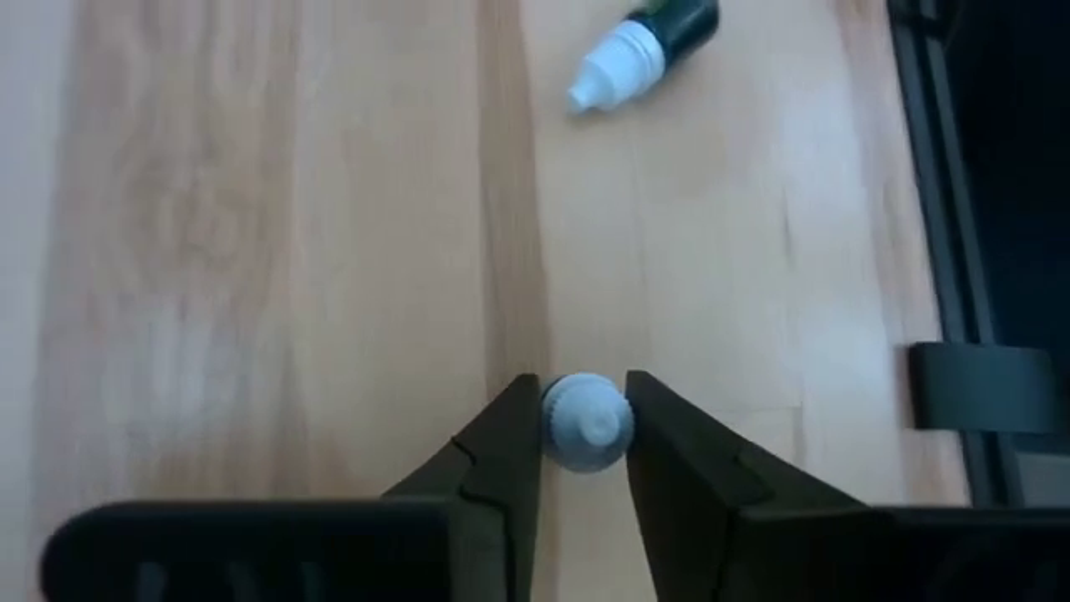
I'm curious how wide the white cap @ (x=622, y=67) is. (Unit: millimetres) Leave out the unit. 16
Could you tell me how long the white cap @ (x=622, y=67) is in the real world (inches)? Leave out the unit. 1.1
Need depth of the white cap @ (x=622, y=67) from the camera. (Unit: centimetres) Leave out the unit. 13.4
